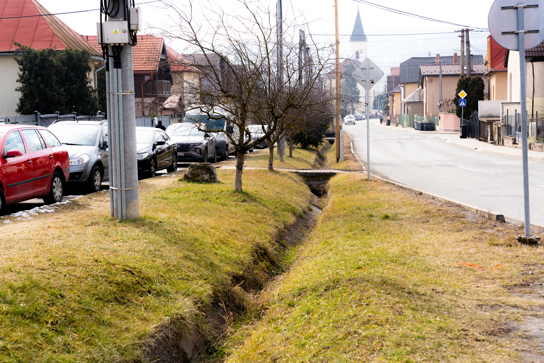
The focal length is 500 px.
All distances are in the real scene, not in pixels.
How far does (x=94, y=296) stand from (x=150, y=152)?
35.4 ft

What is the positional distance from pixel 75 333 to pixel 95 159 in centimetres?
823

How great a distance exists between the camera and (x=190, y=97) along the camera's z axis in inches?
453

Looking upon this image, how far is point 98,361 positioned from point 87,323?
1.41ft

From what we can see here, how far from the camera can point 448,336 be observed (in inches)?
148

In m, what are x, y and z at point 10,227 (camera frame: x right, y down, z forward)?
(-3.56, 0.62, 6.77)

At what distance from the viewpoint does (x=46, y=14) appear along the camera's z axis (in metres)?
31.8

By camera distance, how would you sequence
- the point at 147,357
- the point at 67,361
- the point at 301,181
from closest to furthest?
1. the point at 67,361
2. the point at 147,357
3. the point at 301,181

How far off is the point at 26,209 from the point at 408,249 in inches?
265

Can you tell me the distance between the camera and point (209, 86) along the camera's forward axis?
11414 mm

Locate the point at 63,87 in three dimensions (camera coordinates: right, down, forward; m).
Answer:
(-12.02, -5.40, 28.67)

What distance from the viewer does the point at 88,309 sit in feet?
14.2

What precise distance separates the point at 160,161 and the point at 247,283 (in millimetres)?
9463

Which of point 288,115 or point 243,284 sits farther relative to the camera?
point 288,115

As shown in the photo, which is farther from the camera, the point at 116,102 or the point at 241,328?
the point at 116,102

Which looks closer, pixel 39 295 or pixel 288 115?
pixel 39 295

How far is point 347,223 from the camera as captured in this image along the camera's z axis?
29.2 feet

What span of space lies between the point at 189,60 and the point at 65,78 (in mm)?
20300

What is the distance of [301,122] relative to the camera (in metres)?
13.6

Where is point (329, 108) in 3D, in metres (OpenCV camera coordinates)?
(2.64, -3.36, 23.03)

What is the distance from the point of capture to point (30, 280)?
4309 mm

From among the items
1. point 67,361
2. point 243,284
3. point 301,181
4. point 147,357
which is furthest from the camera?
point 301,181

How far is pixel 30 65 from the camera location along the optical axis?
2791 centimetres
